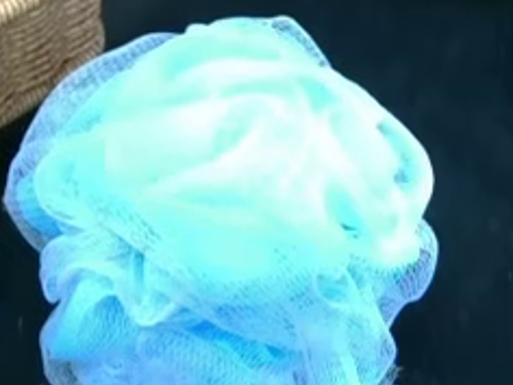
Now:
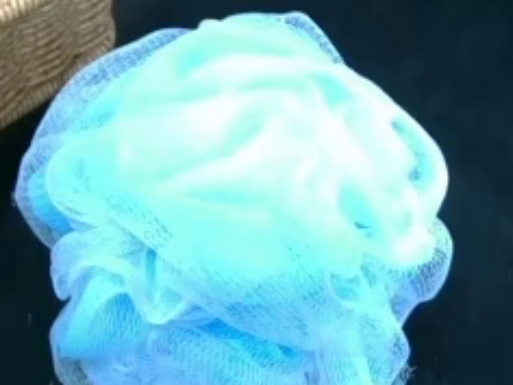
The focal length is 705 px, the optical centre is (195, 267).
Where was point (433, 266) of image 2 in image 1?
[419, 267]
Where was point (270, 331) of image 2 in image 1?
[258, 332]
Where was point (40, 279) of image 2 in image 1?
[30, 282]
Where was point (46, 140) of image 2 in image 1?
[35, 144]
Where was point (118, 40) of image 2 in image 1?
[107, 44]
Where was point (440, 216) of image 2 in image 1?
[425, 217]
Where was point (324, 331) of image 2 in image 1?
[312, 332]
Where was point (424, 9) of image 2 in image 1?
[412, 12]
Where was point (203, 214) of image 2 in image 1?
[190, 216]
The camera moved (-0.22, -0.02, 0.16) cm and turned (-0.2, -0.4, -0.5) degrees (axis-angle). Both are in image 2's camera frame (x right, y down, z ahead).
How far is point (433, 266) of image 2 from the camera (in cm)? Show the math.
Match in image 1: (419, 267)
Lens distortion: small
Without the rotation = (419, 267) rotated by (0.2, 0.4, 0.5) degrees = (424, 267)
Shift in x = 424 − 433 = -9 px, too small to triangulate
Estimated depth ≈ 20.5 cm
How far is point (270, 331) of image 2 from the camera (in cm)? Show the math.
Match in image 1: (258, 332)
Lens distortion: small
Without the rotation = (258, 332) rotated by (0.2, 0.4, 0.5) degrees = (262, 330)
Shift in x = 262 − 270 = -8 px, too small to triangulate
Estimated depth ≈ 19.8 cm
